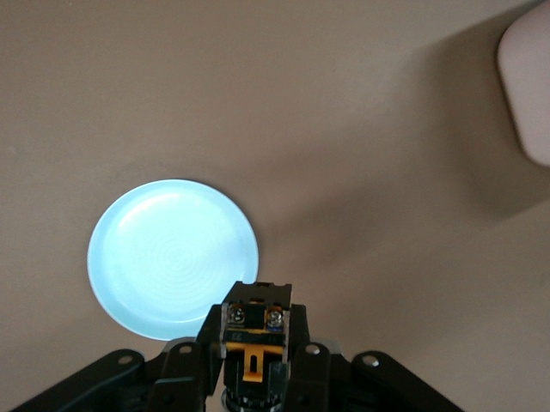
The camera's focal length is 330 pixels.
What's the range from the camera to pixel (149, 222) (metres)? 0.374 metres, roughly.
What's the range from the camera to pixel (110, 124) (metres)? 0.363 metres, roughly.
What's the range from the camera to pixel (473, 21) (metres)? 0.418 metres, roughly.
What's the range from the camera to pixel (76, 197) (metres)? 0.365 metres, roughly.
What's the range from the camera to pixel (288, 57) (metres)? 0.386 metres, roughly.
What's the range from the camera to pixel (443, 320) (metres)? 0.456 metres, roughly.
